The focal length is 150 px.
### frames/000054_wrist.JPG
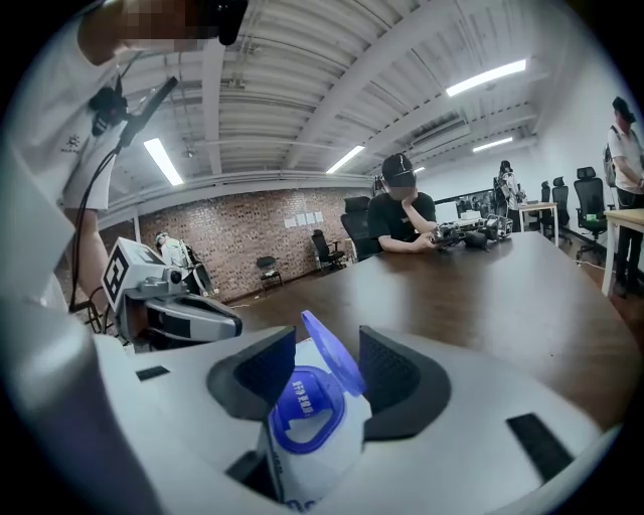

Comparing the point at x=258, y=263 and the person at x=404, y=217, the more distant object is the point at x=258, y=263.
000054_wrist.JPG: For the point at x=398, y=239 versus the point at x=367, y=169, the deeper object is the point at x=367, y=169.
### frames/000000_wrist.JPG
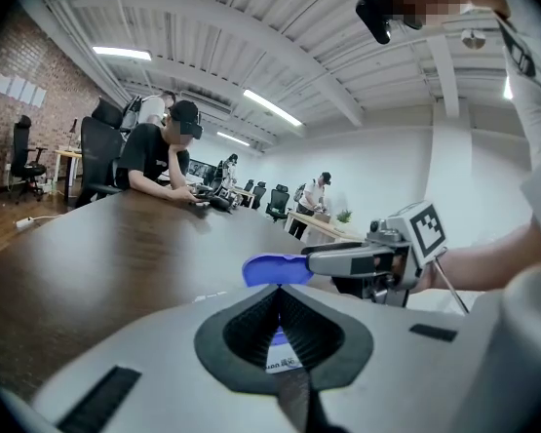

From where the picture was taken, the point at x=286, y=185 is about 13 feet away.
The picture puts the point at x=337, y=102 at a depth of 6 feet.
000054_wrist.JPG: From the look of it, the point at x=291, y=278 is 13 feet from the camera.
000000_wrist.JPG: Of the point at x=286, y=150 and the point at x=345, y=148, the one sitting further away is the point at x=286, y=150.
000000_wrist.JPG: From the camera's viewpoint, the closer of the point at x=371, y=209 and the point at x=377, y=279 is the point at x=377, y=279.
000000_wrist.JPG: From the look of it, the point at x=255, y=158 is 17 feet from the camera.
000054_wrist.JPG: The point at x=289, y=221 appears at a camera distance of 13 feet.
